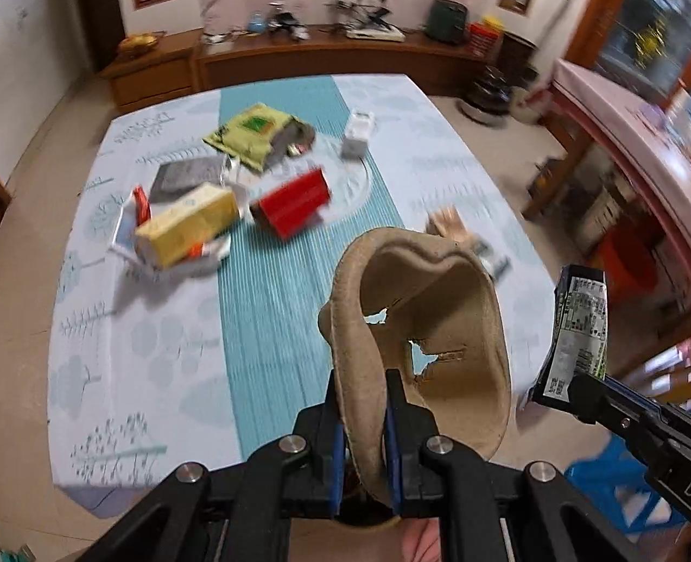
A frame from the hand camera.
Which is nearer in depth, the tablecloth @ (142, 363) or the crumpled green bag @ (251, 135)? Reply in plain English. The tablecloth, by the look of it.
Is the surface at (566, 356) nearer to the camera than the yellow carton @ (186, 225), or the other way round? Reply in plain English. I'd say the surface at (566, 356).
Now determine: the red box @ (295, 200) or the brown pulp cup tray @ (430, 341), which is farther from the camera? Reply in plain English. Looks like the red box.
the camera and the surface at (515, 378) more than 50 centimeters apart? no
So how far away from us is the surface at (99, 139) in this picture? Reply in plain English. 151.9 centimeters or so.
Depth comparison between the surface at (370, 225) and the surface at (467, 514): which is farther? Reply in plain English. The farther one is the surface at (370, 225).
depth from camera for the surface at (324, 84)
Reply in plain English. Around 58.7 centimeters.
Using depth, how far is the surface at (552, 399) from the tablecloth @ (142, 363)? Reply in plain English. About 35.6 centimeters.
